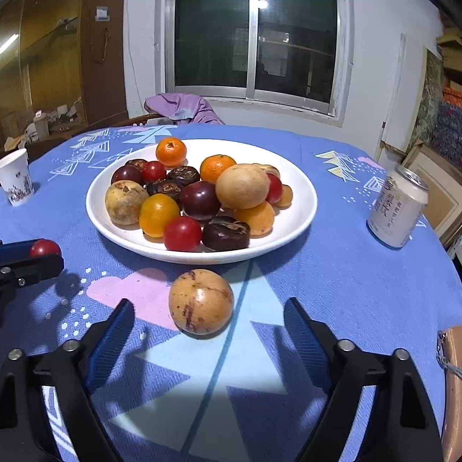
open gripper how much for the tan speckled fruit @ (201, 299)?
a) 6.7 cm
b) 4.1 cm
b
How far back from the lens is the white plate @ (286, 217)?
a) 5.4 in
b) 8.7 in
b
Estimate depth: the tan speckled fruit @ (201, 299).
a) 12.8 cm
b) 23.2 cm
a
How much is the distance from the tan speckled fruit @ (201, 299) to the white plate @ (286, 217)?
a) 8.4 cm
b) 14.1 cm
b
